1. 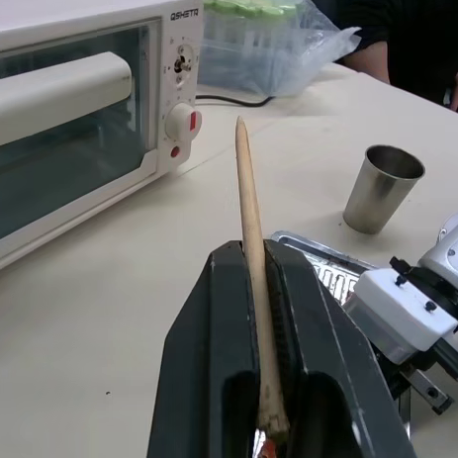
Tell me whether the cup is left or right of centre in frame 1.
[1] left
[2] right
2
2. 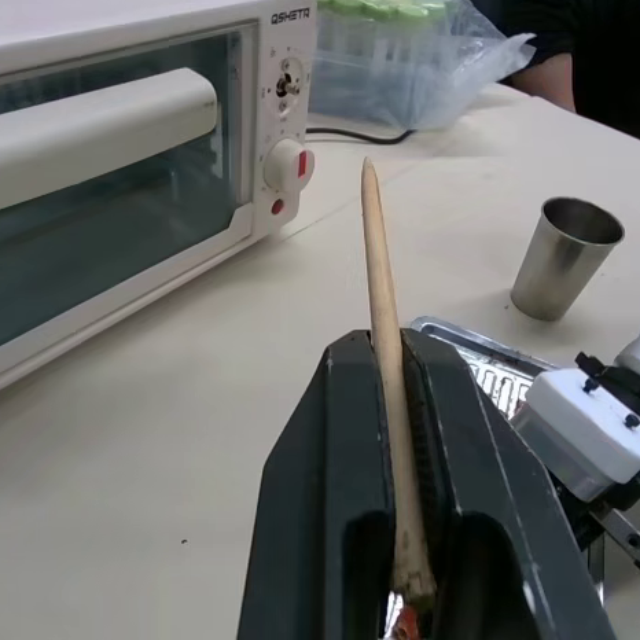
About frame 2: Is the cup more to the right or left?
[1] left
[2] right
2
